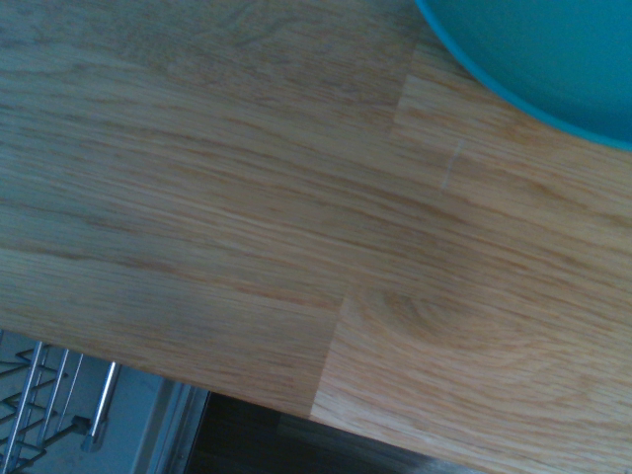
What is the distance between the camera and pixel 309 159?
21.1 centimetres

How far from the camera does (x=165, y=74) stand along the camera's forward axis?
21.0 centimetres

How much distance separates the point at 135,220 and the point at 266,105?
6.1cm

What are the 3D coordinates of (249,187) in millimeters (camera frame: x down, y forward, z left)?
(-18, 211, 23)

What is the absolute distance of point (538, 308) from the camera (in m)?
0.211

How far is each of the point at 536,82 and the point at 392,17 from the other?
0.177 ft

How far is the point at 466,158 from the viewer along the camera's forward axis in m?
0.211

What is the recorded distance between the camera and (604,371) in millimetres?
213

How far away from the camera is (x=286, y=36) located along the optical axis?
208 mm

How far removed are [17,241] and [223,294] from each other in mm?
74

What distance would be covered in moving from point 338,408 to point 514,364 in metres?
0.064

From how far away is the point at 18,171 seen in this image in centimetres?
21.0

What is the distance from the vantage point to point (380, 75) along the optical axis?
8.21 inches

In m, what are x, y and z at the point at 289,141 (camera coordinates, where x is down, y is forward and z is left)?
(-0.034, 0.211, 0.009)

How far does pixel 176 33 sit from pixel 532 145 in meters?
0.130

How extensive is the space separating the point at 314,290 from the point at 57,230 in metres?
0.092

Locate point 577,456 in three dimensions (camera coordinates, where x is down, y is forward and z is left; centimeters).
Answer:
(7.7, 21.4, -9.3)

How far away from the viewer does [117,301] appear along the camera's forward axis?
0.691 feet
